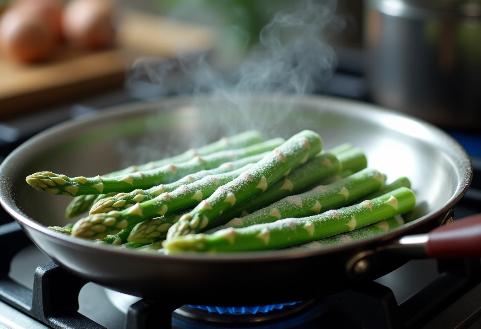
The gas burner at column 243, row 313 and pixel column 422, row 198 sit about 5.6 inches from each other.
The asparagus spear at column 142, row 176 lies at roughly 19.7 inches from the camera.
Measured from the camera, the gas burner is 18.9 inches away.
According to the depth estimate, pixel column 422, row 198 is 20.8 inches from the camera.
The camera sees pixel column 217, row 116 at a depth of 25.4 inches.
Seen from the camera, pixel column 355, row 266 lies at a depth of 16.2 inches.
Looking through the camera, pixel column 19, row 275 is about 21.4 inches away.
